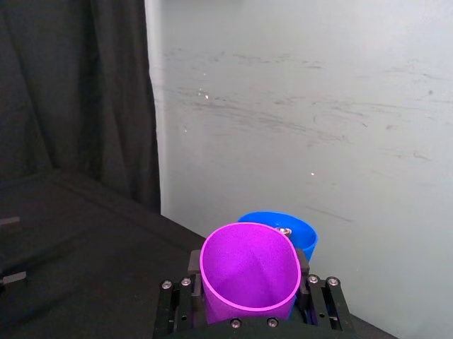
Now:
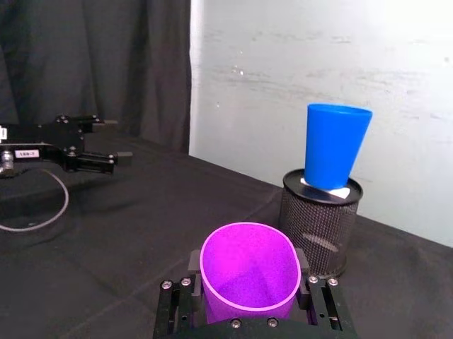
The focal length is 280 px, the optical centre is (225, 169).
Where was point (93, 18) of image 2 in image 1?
[26, 48]
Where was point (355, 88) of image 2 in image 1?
[329, 120]
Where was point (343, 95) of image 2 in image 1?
[316, 127]
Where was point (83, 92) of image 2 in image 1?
[25, 132]
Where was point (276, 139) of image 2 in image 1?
[248, 170]
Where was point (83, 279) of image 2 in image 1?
out of view
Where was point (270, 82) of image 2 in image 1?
[238, 109]
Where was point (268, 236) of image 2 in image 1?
moved
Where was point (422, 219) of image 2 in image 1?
[408, 266]
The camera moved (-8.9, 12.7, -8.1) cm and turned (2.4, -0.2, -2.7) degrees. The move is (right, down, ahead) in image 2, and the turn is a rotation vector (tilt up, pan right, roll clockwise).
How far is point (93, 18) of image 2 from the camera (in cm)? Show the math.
In image 1: (26, 48)
Lens distortion: small
Without the rotation = (26, 48) rotated by (-2.4, 0.2, 2.7) degrees = (36, 53)
Shift in x = 36 - 93 = -57 px
Pixels from centre = 36 - 225 = -189 px
Depth = (focal length · move right - pixels from centre · move ahead) / shift = (280 · (-8.9) - (-189) · (-8.1)) / (-57) = (-2492 - 1530.9) / (-57) = -4022.9 / (-57) = 70.6 cm
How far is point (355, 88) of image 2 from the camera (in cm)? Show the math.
In image 1: (329, 120)
Lens distortion: small
Without the rotation = (329, 120) rotated by (-2.4, 0.2, 2.7) degrees = (331, 137)
Shift in y = 137 - 88 = 49 px
Pixels from centre = 137 - 169 = -32 px
Depth = (focal length · move down - pixels from centre · move ahead) / shift = (280 · 12.7 - (-32) · (-8.1)) / 49 = (3556 - 259.2) / 49 = 3296.8 / 49 = 67.3 cm
